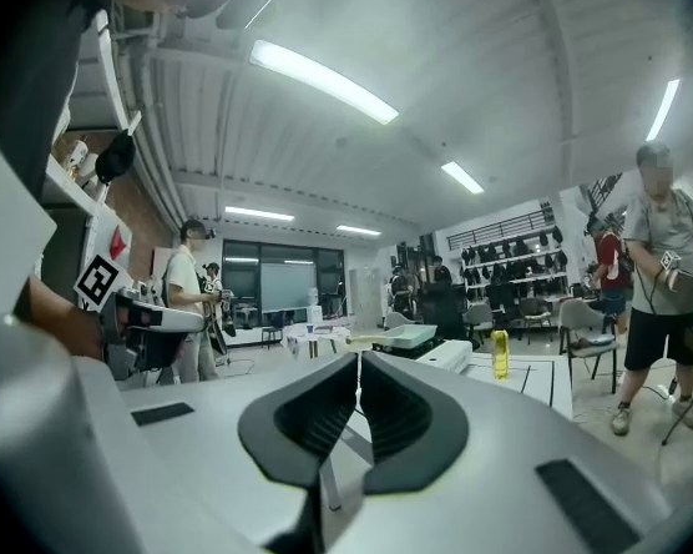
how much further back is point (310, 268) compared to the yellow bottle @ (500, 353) about 4.86 meters
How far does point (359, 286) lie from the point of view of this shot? about 5.07 meters
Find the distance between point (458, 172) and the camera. about 2.01 meters
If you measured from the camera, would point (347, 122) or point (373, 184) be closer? point (347, 122)
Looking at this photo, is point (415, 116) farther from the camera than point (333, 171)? no
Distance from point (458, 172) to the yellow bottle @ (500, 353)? about 2.47 meters
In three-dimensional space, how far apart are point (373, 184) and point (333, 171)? about 0.76 meters
